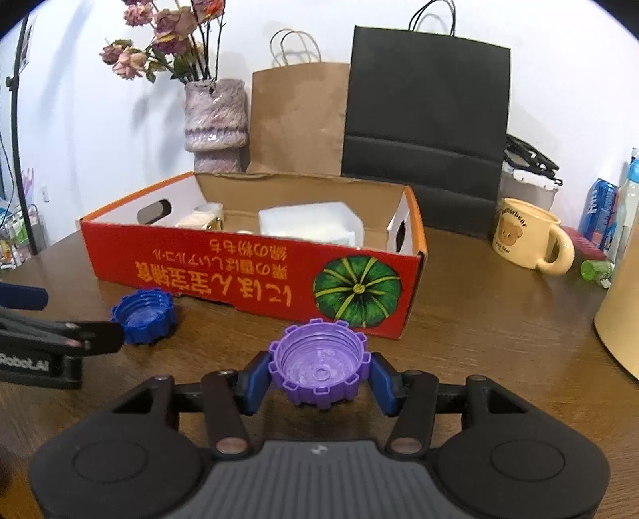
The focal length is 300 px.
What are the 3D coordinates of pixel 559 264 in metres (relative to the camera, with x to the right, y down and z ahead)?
(0.310, -0.031, 0.294)

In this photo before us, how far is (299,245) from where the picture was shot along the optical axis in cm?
19.0

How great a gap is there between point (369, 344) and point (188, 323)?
0.14m

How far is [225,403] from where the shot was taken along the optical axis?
77 millimetres

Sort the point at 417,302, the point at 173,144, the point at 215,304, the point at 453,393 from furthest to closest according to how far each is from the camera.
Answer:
the point at 173,144 → the point at 417,302 → the point at 215,304 → the point at 453,393

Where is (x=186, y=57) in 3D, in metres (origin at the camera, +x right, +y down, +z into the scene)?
(-0.253, -0.436, 0.389)

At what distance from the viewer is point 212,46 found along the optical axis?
484mm

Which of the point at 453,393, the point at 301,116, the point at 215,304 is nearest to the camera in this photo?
the point at 453,393

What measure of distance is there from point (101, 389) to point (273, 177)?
34.5cm

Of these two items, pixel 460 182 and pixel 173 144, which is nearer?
pixel 460 182

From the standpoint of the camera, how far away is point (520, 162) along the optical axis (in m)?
0.36

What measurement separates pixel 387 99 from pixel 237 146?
0.31 m

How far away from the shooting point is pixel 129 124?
25.89 inches

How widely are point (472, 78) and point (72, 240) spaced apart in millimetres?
689

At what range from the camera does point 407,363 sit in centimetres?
19.7

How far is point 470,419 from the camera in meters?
0.07

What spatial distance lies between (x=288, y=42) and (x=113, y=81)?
632 millimetres

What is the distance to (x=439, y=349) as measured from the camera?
0.690ft

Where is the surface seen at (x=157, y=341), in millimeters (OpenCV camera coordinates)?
(-124, 40, 199)

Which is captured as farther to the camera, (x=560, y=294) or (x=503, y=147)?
(x=503, y=147)

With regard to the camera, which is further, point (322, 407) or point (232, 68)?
point (232, 68)

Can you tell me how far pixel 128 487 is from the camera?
0.119 feet

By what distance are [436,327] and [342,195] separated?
234 mm
